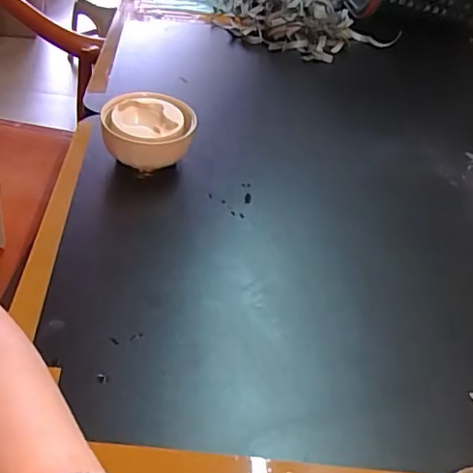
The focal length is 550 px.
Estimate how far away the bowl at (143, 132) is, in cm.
54.2
